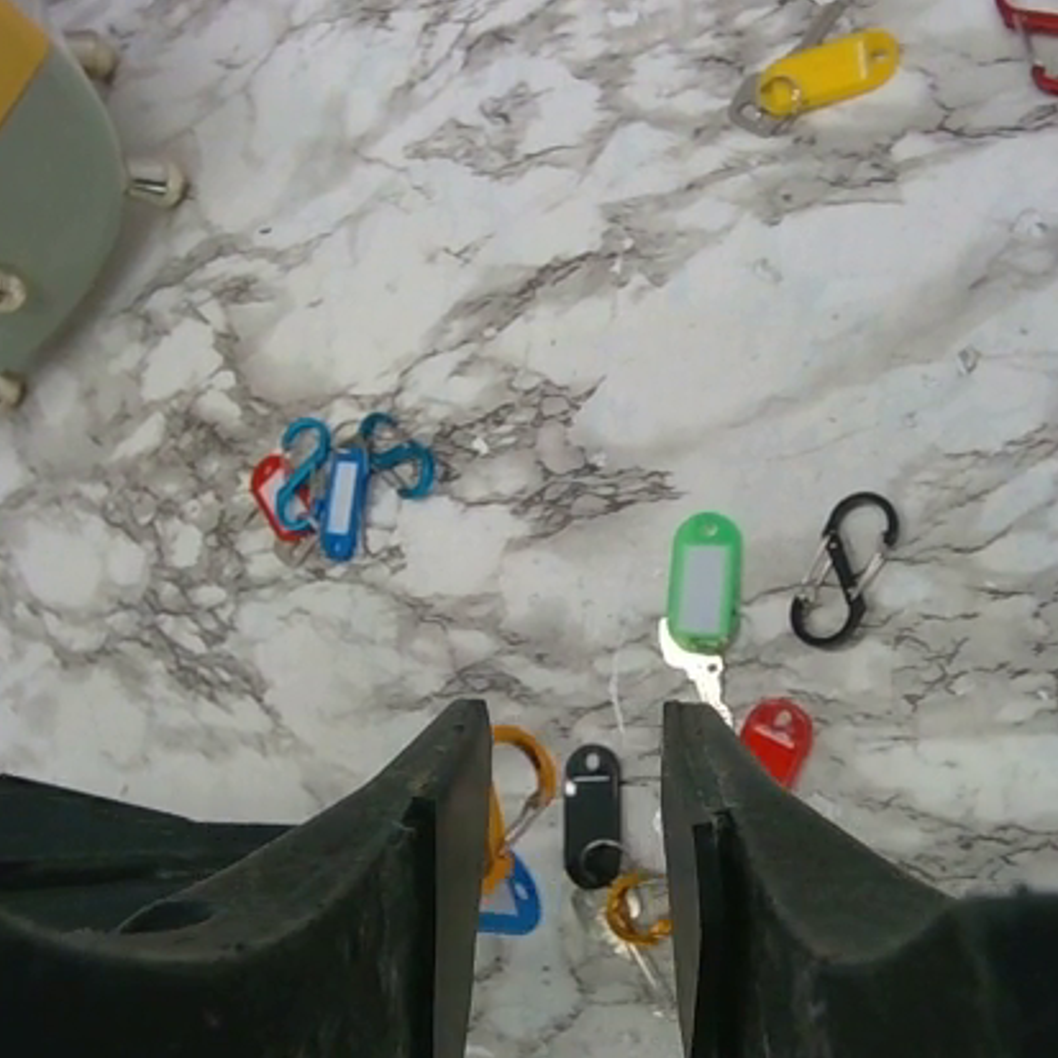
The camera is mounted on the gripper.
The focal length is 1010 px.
> Does the green tag near (x=705, y=572) lie within pixel columns 0 to width / 2?
1) yes 2) no
2
> Seen from the reverse side of a transparent slide of this photo, which side of the black clip near (x=831, y=559) is the blue clip near (x=518, y=923) on: right or left?
1) left 2) right
2
> After a 180-degree roll of the camera about its lens axis, is the blue clip near (x=518, y=923) pictured to the left or right of the black clip near (x=831, y=559)?
1) right 2) left
1
